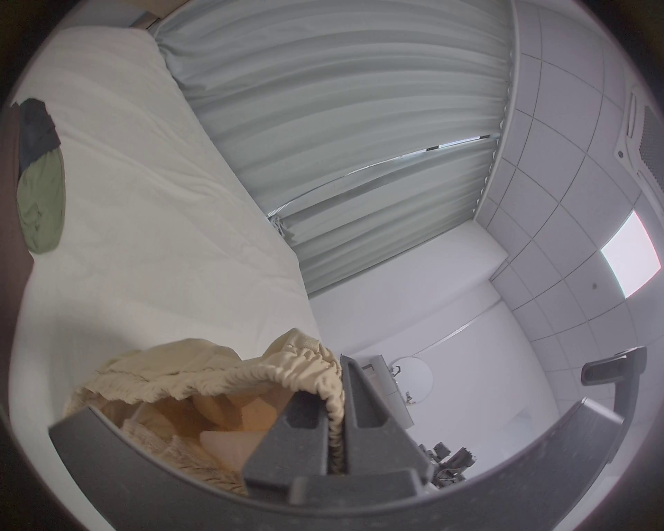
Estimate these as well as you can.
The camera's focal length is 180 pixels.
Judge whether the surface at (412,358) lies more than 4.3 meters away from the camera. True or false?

false

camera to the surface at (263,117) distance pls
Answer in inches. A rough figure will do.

31 inches

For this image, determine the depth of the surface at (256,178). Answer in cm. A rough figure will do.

106 centimeters

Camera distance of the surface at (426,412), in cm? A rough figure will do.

189 centimeters

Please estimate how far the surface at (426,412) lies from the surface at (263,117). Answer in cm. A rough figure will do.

353 centimeters

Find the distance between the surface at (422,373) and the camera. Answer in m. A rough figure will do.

2.15 meters

